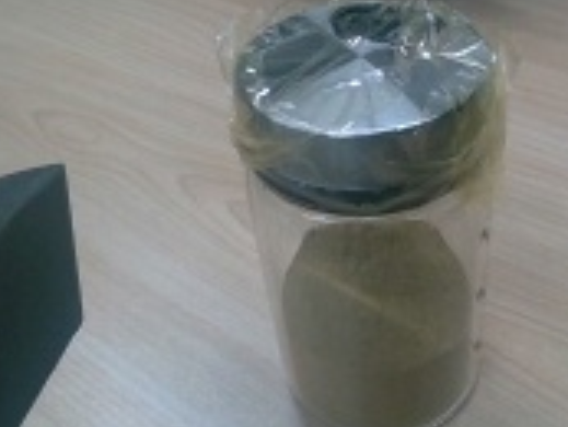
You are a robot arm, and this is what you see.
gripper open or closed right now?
Can't tell from this view
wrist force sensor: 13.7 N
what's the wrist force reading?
13.7 N
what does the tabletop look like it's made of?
It looks like wood or a wood-grain laminate.
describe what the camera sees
A clear jar with a dark lid wrapped in plastic film, holding a brownish substance, sits on a wood-grain surface with a dark angular object at the left edge.
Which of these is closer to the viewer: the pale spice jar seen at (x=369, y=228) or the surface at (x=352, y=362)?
pale spice jar seen at (x=369, y=228)
